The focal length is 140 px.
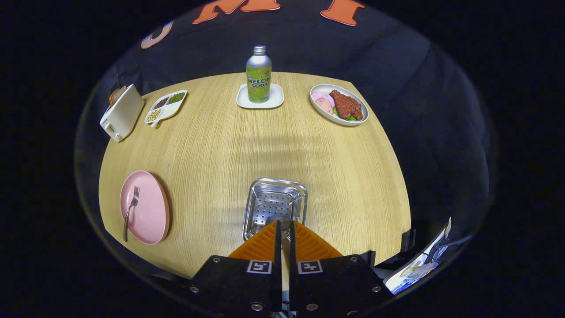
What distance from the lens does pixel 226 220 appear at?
242 millimetres

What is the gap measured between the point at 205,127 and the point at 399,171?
57.1 cm

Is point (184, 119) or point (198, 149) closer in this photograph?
point (198, 149)

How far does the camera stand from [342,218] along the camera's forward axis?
266mm

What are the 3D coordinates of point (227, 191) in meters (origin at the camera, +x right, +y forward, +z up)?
(-0.116, 0.267, -0.061)

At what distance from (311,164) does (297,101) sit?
9.24 inches

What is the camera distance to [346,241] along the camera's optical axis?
24.5 centimetres

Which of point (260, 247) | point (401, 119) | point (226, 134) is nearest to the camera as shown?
point (260, 247)

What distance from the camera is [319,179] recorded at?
0.30 meters

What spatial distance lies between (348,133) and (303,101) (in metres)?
0.17

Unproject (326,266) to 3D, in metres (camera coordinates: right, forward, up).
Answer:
(0.023, 0.060, -0.067)

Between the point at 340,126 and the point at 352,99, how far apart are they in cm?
14.6

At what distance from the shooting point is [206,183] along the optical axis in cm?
26.7

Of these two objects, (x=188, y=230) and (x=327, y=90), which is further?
(x=327, y=90)

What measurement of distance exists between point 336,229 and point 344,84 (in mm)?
627

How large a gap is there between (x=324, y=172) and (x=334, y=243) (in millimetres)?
177

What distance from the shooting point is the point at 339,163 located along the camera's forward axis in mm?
322

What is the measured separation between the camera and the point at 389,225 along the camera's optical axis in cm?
26.5

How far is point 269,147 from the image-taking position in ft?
1.05

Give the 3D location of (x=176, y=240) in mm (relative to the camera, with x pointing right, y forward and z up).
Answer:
(-237, 200, -186)

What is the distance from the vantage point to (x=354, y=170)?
31.9 cm

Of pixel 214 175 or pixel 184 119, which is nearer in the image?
pixel 214 175

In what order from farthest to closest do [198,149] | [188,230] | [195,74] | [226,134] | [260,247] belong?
[195,74]
[226,134]
[198,149]
[188,230]
[260,247]
